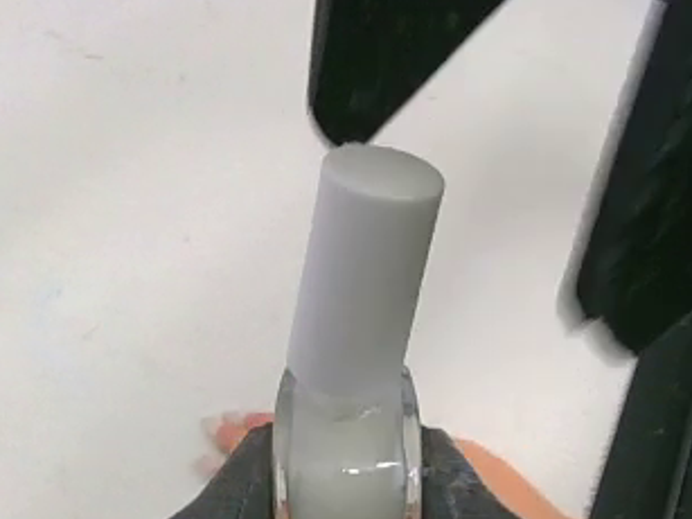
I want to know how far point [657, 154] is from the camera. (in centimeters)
Roughly 8.4 cm.
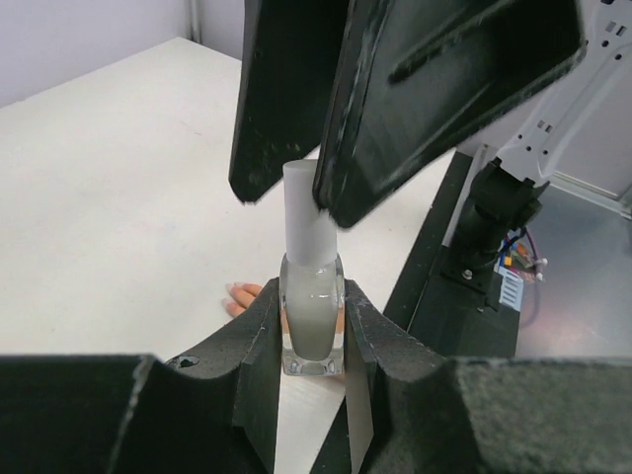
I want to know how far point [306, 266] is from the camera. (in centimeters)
Roughly 12.4 cm.
